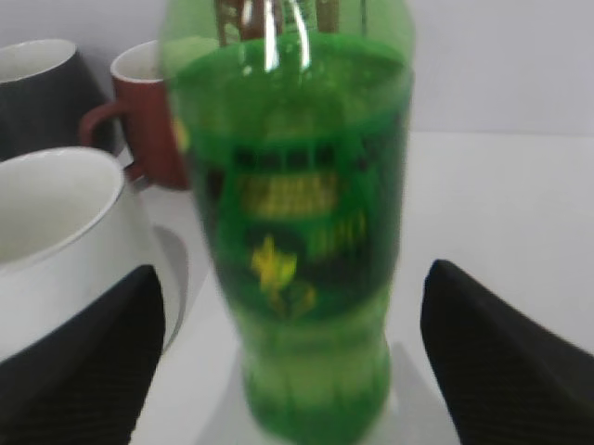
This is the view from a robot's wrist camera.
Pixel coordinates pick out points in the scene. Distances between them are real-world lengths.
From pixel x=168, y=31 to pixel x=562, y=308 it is 366 mm.
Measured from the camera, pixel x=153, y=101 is 347 mm away.
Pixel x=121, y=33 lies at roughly 427 mm from the camera.
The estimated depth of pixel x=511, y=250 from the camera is 304 mm.
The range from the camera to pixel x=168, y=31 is 400 mm.
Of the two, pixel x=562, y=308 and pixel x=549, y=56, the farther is pixel x=549, y=56.
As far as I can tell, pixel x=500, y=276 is 289 mm from the camera.
